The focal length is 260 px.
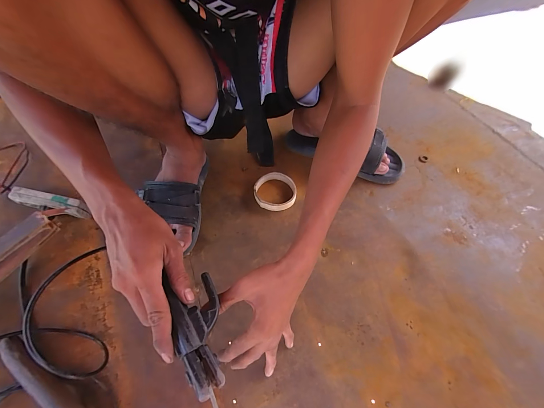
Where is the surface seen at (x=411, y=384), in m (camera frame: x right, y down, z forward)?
(0.199, 0.258, 0.369)

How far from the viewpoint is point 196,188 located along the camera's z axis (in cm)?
48.3

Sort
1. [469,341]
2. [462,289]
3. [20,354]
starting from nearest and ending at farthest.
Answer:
[20,354], [469,341], [462,289]

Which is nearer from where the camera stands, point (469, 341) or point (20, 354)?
point (20, 354)

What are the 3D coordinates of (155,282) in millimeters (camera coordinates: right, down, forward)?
(-118, 79, 261)

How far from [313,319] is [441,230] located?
305 mm

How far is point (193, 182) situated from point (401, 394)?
1.533 ft

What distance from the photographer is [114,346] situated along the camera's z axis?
1.288ft

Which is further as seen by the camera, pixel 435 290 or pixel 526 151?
pixel 526 151

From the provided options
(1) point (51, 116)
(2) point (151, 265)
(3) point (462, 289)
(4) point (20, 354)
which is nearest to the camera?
(2) point (151, 265)

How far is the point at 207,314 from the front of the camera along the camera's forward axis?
28.4 cm

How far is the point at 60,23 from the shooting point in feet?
0.57

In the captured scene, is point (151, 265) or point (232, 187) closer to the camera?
point (151, 265)

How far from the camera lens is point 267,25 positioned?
0.37 m

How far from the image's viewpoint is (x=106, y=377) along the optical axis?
368 millimetres

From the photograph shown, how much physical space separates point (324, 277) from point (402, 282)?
0.435 ft

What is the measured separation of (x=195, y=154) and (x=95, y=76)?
0.26 meters

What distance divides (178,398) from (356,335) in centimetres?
27.0

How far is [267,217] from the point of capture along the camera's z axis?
0.52 metres

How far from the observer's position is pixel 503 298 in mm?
426

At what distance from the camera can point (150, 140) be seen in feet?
2.04

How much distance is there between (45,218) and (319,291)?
1.481 ft

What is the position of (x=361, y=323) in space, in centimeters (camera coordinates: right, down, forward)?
(14.1, 18.9, 40.8)
